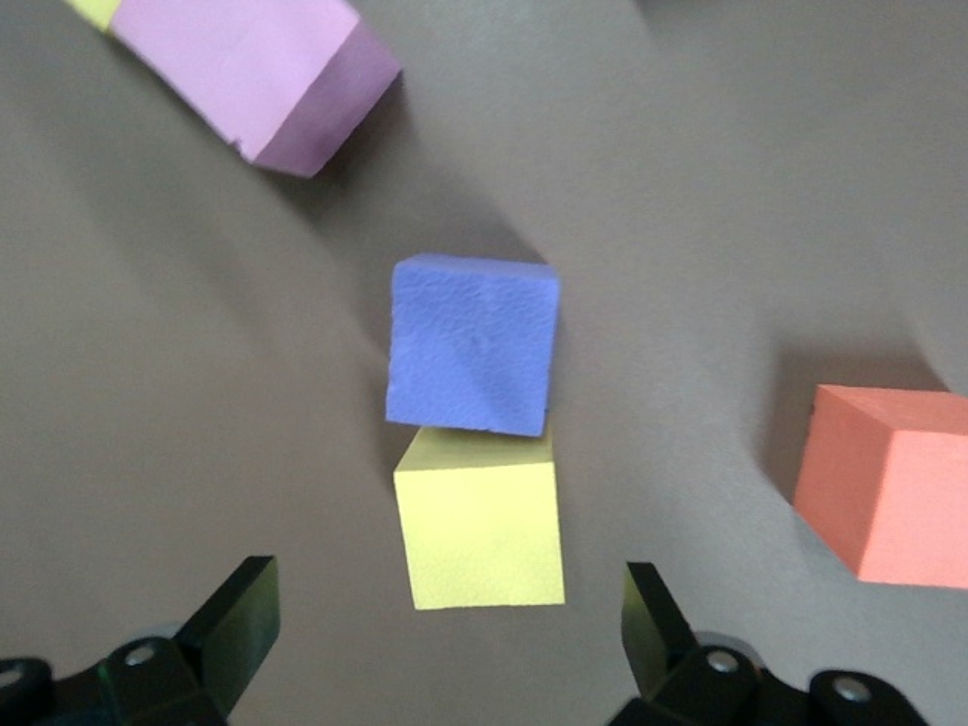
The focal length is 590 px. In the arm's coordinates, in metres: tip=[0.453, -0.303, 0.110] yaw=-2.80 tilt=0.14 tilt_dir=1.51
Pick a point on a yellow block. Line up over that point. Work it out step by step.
Yellow block: pixel (475, 492)
Spot straight below the gripper: (469, 501)
Offset right in the image ~ 0.001 m
Offset up in the image ~ 0.004 m
Image right, in the arm's axes = (cos(yaw), sin(yaw)) = (cos(-2.80), sin(-2.80)) = (-0.942, -0.335)
Image up, in the arm's axes = (-sin(yaw), cos(yaw)) = (0.335, -0.942)
Move = offset right * image right + offset up * image up = 0.001 * (-0.942, -0.335) + 0.004 * (0.335, -0.942) = (0.000, -0.004) m
Goal = tip + move = (0.453, -0.303) + (0.000, -0.004) = (0.453, -0.307) m
Length of the move = sqrt(0.000**2 + (-0.004)**2) = 0.004 m
Lined up before moving (within 0.02 m)? 0.004 < 0.02, so yes
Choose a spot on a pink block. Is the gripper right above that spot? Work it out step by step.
Pink block: pixel (882, 490)
Spot straight below the gripper: (469, 501)
Offset right in the image ~ 0.152 m
Offset up in the image ~ 0.002 m
Image right, in the arm's axes = (cos(yaw), sin(yaw)) = (cos(-2.80), sin(-2.80)) = (-0.942, -0.335)
Image up, in the arm's axes = (-sin(yaw), cos(yaw)) = (0.335, -0.942)
Move = offset right * image right + offset up * image up = 0.152 * (-0.942, -0.335) + 0.002 * (0.335, -0.942) = (-0.143, -0.053) m
Goal = tip + move = (0.453, -0.303) + (-0.143, -0.053) = (0.310, -0.356) m
Length of the move = sqrt((-0.143)**2 + (-0.053)**2) = 0.153 m
Lined up (within 0.02 m)? 0.153 >= 0.02, so no
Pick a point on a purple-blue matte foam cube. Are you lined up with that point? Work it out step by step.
Purple-blue matte foam cube: pixel (472, 344)
Spot straight below the gripper: (469, 501)
Offset right in the image ~ 0.002 m
Offset up in the image ~ 0.060 m
Image right, in the arm's axes = (cos(yaw), sin(yaw)) = (cos(-2.80), sin(-2.80)) = (-0.942, -0.335)
Image up, in the arm's axes = (-sin(yaw), cos(yaw)) = (0.335, -0.942)
Move = offset right * image right + offset up * image up = 0.002 * (-0.942, -0.335) + 0.060 * (0.335, -0.942) = (0.018, -0.057) m
Goal = tip + move = (0.453, -0.303) + (0.018, -0.057) = (0.471, -0.360) m
Length of the move = sqrt(0.018**2 + (-0.057)**2) = 0.060 m
Lined up (within 0.02 m)? 0.060 >= 0.02, so no
